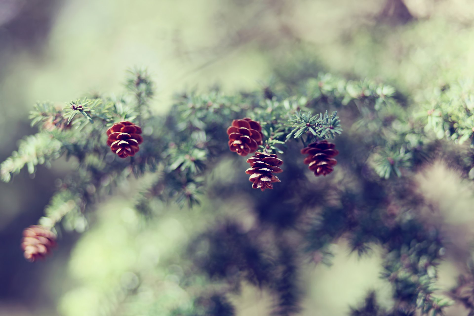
Find the real distance, not the image one, between the reddish pine cone seen at x=263, y=170 and the point at x=431, y=245. Answer in inches. Answer: 6.7 in
Tell me which of the point at x=451, y=124 and the reddish pine cone seen at x=263, y=170 sits nearer to the lens. Answer: the reddish pine cone seen at x=263, y=170
For the log: distance between the point at x=451, y=124 and the point at x=60, y=201 in inches? Answer: 11.7 in
